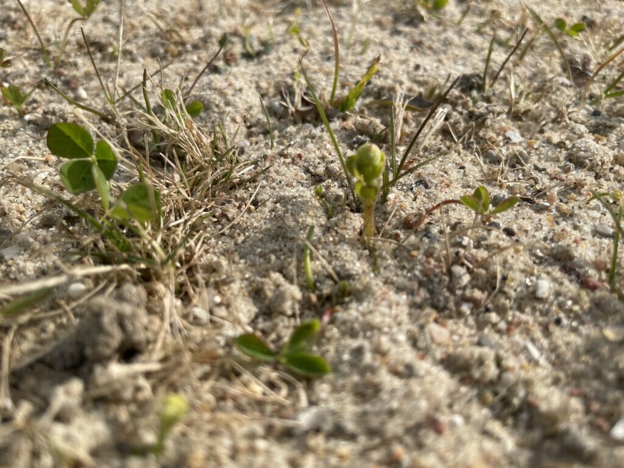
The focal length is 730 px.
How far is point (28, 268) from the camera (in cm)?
17.6
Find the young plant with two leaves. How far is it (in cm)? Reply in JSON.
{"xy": [289, 351], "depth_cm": 15.5}
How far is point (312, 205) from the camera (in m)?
0.189
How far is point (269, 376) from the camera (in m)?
0.155
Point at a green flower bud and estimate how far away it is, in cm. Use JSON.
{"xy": [367, 163], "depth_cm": 16.7}
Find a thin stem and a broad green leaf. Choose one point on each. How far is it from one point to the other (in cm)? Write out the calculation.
Thin stem: at (330, 132), depth ≈ 18.1 cm
Broad green leaf: at (359, 87), depth ≈ 21.5 cm
Offset across the image ≈ 2.0 cm
Depth offset = 21.5 - 18.1 = 3.4 cm
Total distance = sqrt(offset across the image^2 + depth offset^2) = sqrt(2.0^2 + 3.4^2) = 3.9 cm
